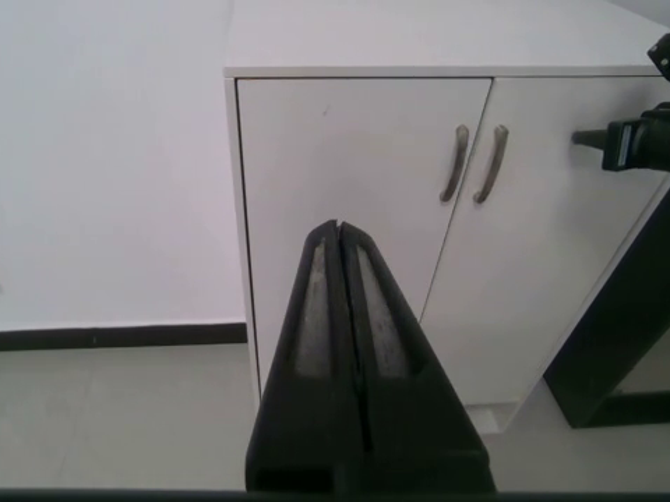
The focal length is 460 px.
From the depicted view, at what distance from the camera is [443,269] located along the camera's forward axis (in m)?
0.582

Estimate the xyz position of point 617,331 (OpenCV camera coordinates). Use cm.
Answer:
(47.0, 13.5, 80.2)

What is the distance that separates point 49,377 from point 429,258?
0.845m

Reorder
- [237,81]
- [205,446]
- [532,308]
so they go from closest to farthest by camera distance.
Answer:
[237,81], [532,308], [205,446]

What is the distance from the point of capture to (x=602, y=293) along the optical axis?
0.836m

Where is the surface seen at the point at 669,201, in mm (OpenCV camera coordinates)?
(482, -72, 702)

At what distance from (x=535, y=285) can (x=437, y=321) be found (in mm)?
135

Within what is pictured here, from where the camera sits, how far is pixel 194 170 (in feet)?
2.388

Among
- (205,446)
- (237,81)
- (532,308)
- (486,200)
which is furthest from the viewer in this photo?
(205,446)

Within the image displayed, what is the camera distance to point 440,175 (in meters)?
0.482

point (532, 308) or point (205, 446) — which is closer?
point (532, 308)

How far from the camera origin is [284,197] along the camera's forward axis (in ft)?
1.517

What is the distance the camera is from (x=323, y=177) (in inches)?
17.95

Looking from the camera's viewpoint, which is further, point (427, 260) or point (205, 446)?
point (205, 446)

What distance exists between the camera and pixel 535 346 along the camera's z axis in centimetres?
72.1

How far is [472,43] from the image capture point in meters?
0.444

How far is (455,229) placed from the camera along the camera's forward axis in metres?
0.539

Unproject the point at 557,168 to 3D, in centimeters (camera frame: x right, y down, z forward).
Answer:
(23.1, -8.7, 50.0)

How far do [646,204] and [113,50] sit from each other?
0.691 metres

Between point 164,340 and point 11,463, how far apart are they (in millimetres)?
352

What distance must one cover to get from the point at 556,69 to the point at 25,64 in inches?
25.46

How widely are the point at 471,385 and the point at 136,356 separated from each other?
69.0cm
